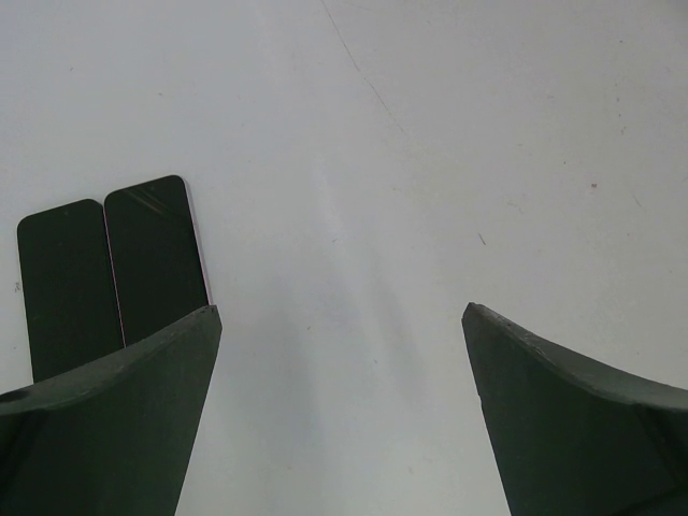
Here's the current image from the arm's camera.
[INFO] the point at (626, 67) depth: 14.6 in
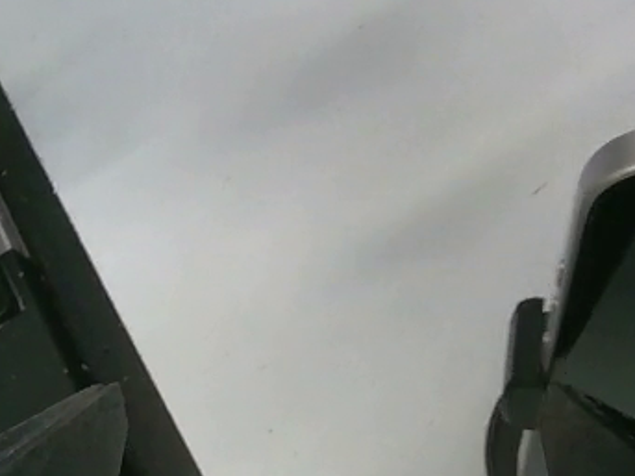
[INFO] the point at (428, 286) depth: 15.2 in
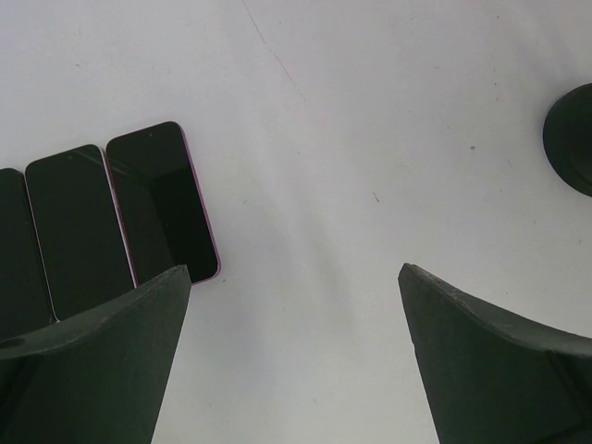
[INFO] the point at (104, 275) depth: 12.1 in
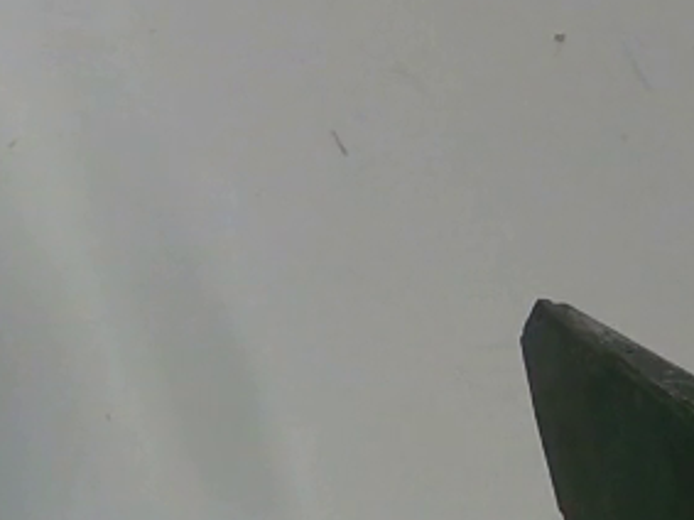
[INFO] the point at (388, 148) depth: 14.2 in
